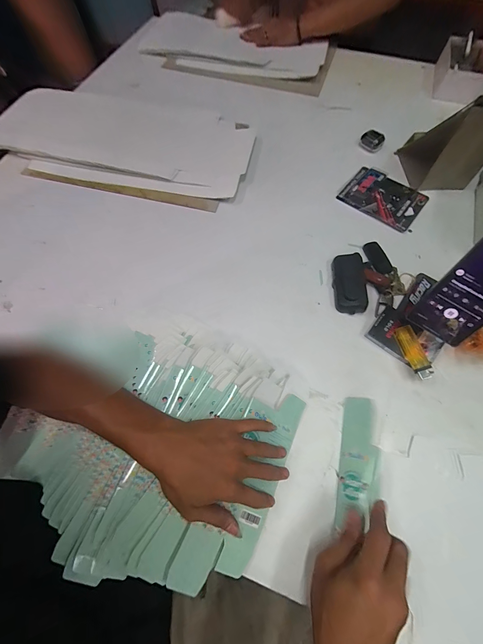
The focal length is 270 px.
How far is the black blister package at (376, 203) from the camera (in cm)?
54.4
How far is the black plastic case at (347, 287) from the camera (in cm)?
45.7
